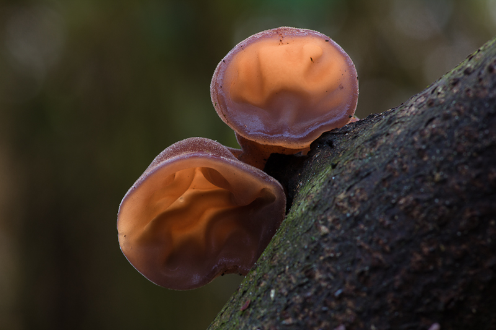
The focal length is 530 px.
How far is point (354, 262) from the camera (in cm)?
8.0
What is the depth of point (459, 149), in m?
0.077
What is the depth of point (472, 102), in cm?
7.7
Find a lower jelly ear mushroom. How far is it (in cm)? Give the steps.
Position in the image: (198, 215)
Edge pixels: (119, 244), (279, 184)
Apparent span = √((279 − 119)² + (244 − 184)²) = 171 px
Actual span ≈ 3.7 cm
Distance from the camera = focal length × actual span ÷ apparent span = 530 × 3.7 ÷ 171 = 11.5 cm
